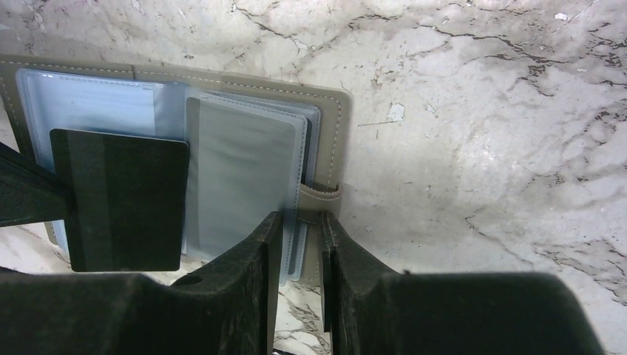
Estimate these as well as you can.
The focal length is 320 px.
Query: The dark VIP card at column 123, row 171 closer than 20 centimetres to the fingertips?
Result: yes
